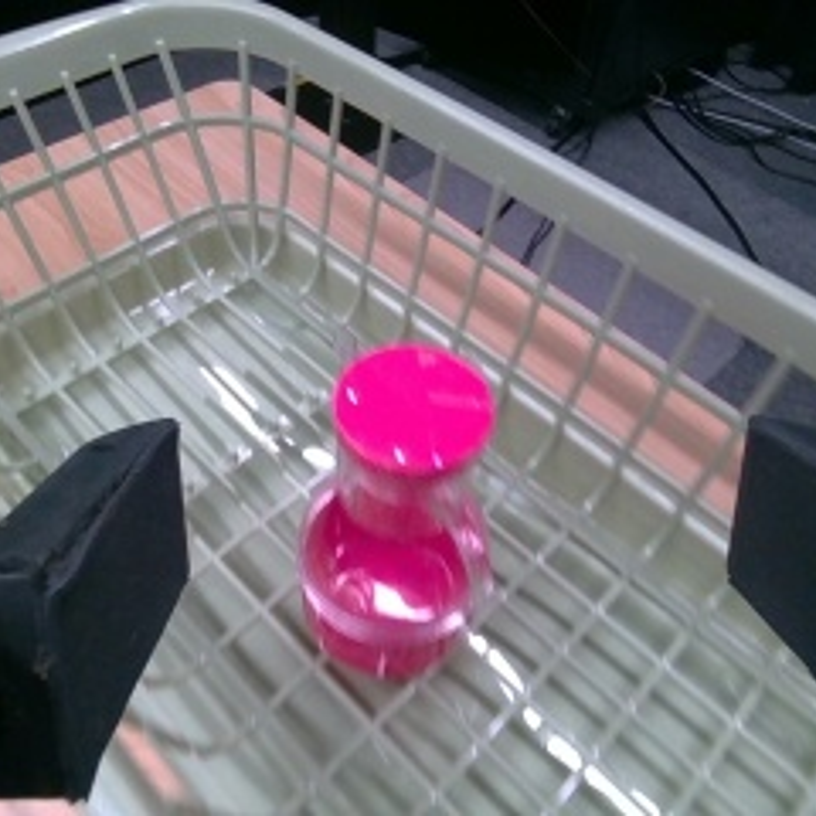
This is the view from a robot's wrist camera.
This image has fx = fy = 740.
how far between the bottle located at 396,528 and the pink lid located at 416,396
A rough figure will do. Tell me briefly.
Around 41mm, point to point.
need width of the pink lid
A rough figure will do. Tell me briefly.
41mm, roughly.
For this image, determine the depth of the basket. A rough figure will do. Answer in a sentence.
The depth is 336mm.
Checking: how far is the bottle from my camera right now? A rough figure will do. Tell me briefly.
Close to 211mm.
